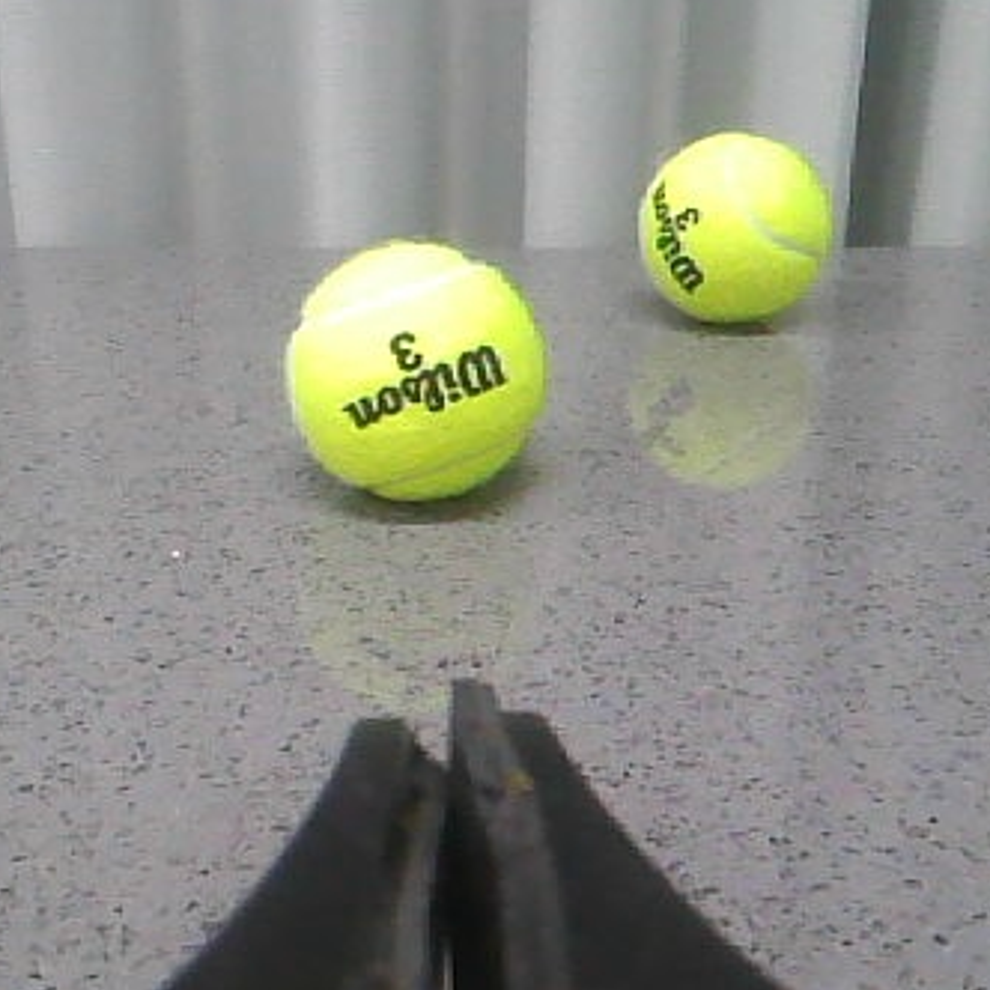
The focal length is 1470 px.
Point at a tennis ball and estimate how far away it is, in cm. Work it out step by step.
Pixel: (415, 368)
Edges: (287, 371), (547, 371)
Apparent span = 547 - 287 = 260 px
Physical span ~ 6.4 cm
Depth = focal length * physical span / apparent span = 1470 * 6.4 / 260 = 36.2 cm
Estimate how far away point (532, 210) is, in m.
0.637
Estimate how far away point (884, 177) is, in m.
0.655
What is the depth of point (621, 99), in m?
0.619
